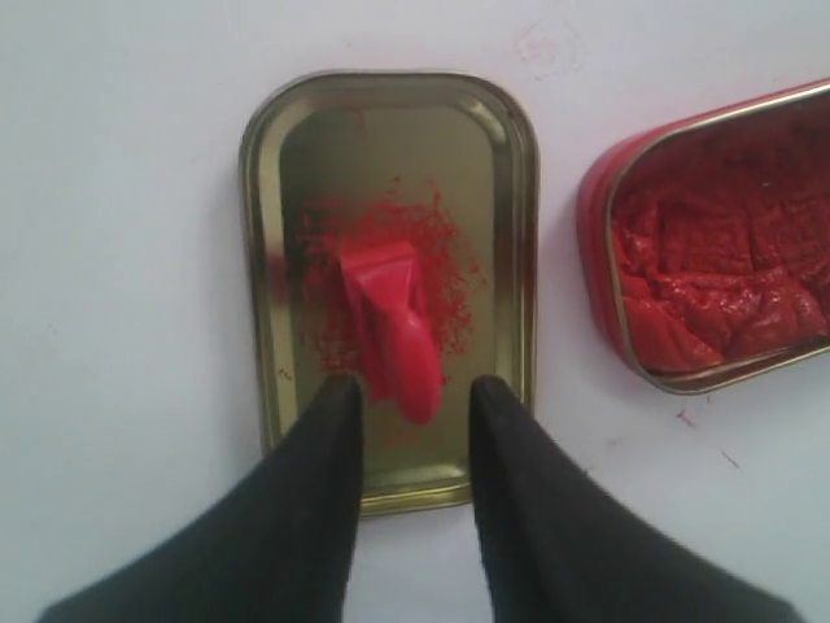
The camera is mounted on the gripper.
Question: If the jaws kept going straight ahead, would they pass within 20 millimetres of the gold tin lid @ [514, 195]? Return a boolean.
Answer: false

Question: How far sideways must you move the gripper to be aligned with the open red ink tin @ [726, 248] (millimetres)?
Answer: right 107 millimetres

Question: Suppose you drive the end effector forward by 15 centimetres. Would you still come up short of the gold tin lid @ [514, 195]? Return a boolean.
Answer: false

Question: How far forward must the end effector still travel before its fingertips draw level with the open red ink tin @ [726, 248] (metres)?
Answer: 0.104 metres

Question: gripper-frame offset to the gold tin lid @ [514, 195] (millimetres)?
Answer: right 34 millimetres, up 26 millimetres and forward 98 millimetres

